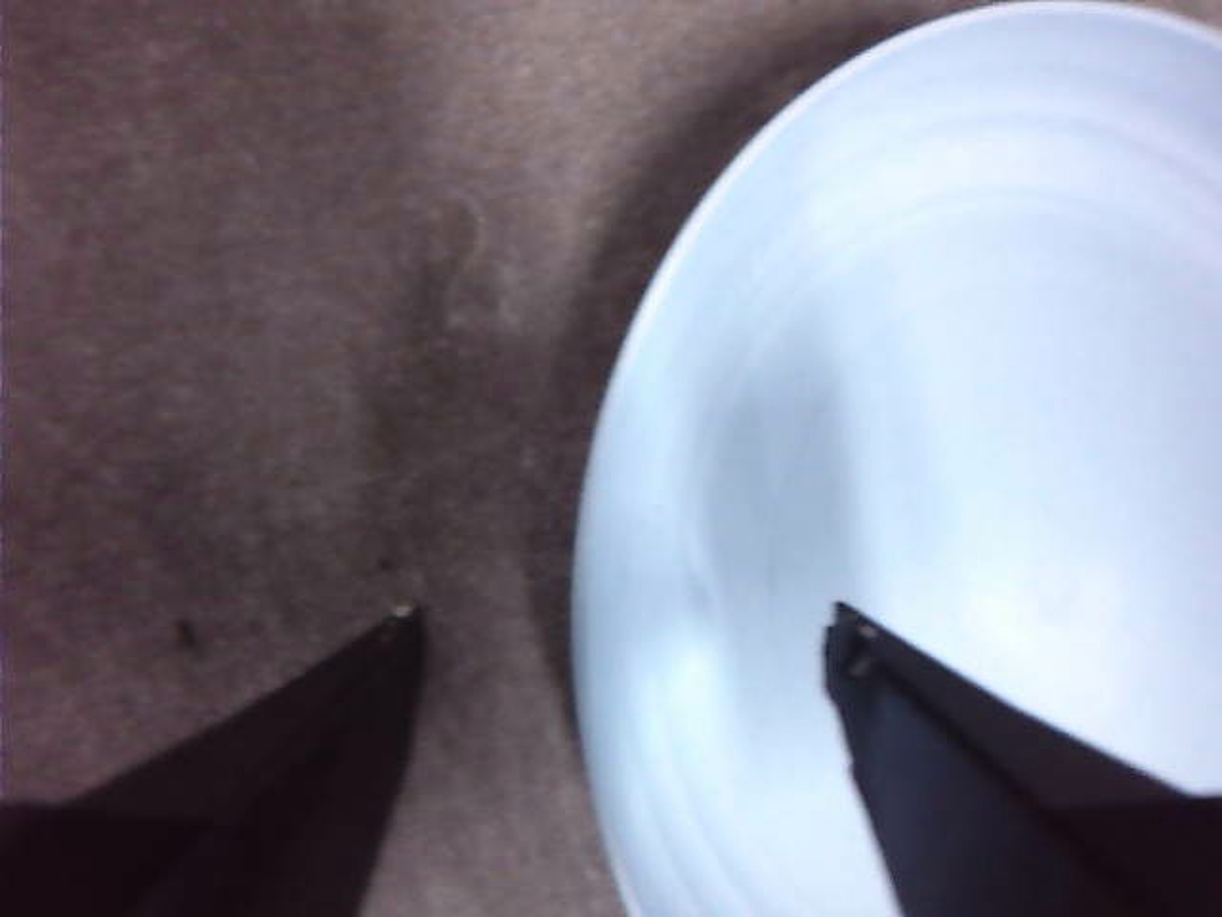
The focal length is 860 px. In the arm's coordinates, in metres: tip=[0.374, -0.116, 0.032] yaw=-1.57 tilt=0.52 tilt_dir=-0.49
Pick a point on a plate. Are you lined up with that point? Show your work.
Plate: pixel (913, 392)
Going straight down, the gripper lands at: (605, 653)
Error right in the image ≈ 0.061 m
Error up in the image ≈ 0.046 m
Image right, in the arm's axes = (cos(yaw), sin(yaw)) = (cos(-1.57), sin(-1.57)) = (0.001, -1.000)
Image up, in the arm's axes = (-sin(yaw), cos(yaw)) = (1.000, 0.001)
Move = error right × image right + error up × image up = 0.061 × (0.001, -1.000) + 0.046 × (1.000, 0.001) = (0.046, -0.061) m
New position = tip + move = (0.374, -0.116) + (0.046, -0.061) = (0.420, -0.177) m
Length of the move = √(0.046² + (-0.061)²) = 0.076 m
Lined up (within 0.02 m)? 0.076 ≥ 0.02, so no
